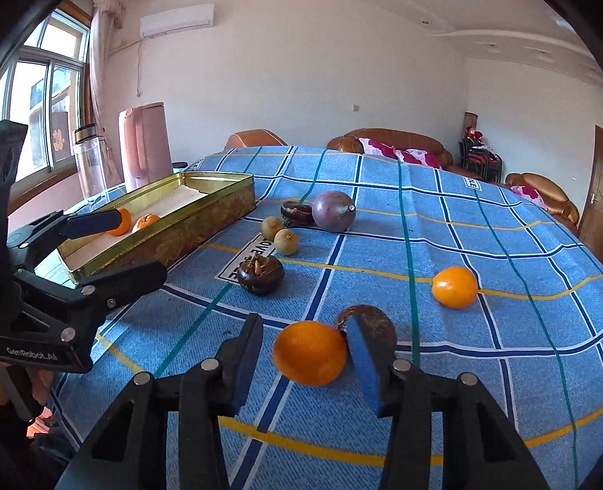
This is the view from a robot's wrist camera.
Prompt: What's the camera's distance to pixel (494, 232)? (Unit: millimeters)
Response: 271 millimeters.

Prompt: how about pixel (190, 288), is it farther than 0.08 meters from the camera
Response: Yes.

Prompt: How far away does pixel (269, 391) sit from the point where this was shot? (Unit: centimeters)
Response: 11.4 centimeters.

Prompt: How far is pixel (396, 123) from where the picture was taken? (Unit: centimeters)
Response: 279.9 centimeters.

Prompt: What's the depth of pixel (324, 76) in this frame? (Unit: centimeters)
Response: 224.4 centimeters.

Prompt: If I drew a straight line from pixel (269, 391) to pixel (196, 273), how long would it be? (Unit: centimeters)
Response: 13.8 centimeters.

